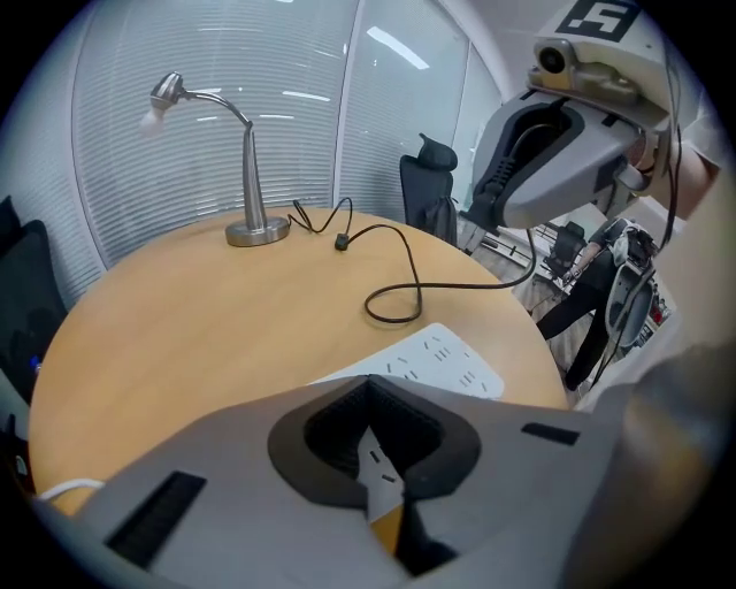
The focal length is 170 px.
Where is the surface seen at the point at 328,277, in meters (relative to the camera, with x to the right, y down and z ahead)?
(-0.058, -0.021, 0.254)

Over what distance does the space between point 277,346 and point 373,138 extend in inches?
41.15

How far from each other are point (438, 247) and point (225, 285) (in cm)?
47.6

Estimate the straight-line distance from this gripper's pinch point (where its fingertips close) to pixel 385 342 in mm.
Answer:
62

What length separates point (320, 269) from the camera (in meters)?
0.269

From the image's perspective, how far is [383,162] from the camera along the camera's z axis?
86.3cm

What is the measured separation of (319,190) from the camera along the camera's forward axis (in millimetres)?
745

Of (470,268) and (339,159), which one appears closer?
(470,268)

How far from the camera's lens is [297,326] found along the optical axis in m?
0.173

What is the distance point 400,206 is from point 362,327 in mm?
1205

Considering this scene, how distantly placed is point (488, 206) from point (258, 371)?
0.200 m

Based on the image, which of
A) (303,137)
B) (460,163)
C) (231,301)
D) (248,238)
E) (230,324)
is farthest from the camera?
(460,163)

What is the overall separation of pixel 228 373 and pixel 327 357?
0.297 feet

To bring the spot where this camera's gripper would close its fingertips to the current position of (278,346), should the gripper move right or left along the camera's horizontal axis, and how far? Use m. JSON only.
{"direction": "left", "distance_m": 0.092}

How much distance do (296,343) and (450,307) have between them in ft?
0.659

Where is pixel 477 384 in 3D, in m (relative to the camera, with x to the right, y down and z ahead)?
(0.084, 0.071, 0.110)

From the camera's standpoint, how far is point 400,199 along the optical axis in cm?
112.7

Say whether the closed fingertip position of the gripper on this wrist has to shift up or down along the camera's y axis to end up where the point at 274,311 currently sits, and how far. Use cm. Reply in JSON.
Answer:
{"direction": "up", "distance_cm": 3.1}

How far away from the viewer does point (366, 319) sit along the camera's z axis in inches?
7.66

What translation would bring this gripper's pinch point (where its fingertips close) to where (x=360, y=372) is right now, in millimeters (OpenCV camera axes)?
(-13, 9, 16)

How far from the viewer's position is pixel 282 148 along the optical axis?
1.754 feet

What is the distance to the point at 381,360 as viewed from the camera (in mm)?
124

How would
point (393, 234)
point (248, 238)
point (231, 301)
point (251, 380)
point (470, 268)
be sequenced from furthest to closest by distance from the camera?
point (393, 234)
point (470, 268)
point (248, 238)
point (231, 301)
point (251, 380)

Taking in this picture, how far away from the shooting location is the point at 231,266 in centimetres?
25.0

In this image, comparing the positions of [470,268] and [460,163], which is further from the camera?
[460,163]

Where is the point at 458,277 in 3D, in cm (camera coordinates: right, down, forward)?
(17.6, -2.7, 31.2)

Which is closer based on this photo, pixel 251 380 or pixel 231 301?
pixel 251 380
